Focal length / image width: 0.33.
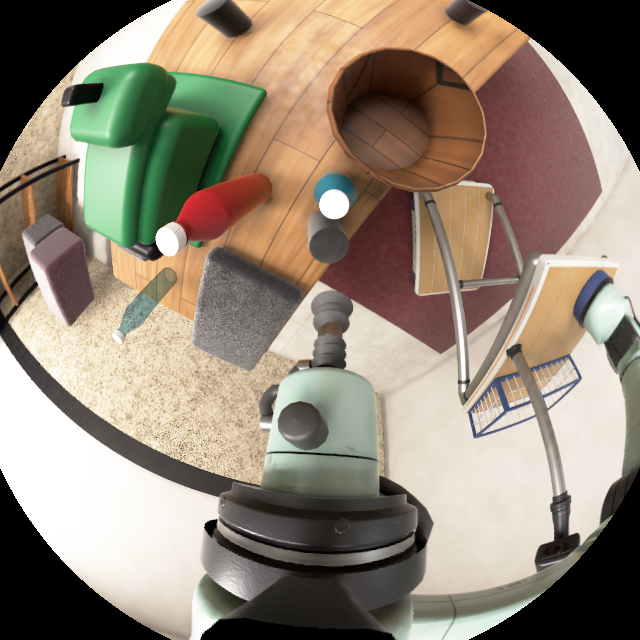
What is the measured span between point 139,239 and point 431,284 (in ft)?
4.65

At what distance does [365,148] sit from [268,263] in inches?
14.08

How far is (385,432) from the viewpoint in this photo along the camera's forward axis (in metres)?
2.24

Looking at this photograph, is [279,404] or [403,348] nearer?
[279,404]

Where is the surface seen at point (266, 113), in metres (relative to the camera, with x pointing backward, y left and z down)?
(-0.269, 0.106, -0.408)

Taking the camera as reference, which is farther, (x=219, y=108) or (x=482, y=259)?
(x=482, y=259)

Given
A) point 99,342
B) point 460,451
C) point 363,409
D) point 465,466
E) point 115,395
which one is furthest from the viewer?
point 460,451

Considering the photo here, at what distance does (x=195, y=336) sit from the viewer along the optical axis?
66.7 cm

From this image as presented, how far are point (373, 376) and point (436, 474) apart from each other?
1.28 metres

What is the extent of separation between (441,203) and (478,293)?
0.91 metres

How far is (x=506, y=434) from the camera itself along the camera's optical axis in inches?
40.75

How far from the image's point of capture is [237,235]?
469 mm

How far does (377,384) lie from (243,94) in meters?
2.61

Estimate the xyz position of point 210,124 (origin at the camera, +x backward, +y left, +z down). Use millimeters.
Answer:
(-225, 194, -346)

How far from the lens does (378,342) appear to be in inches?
73.38

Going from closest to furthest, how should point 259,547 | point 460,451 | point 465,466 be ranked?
1. point 259,547
2. point 465,466
3. point 460,451

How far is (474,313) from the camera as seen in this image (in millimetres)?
1513

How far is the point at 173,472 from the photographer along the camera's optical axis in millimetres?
936

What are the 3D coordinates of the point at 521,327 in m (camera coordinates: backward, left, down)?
(-0.334, -0.465, 0.017)

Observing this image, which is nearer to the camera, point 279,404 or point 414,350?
point 279,404

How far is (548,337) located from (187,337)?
87.72 inches

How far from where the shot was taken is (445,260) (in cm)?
76.3

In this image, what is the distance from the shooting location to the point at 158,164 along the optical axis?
19.4 cm
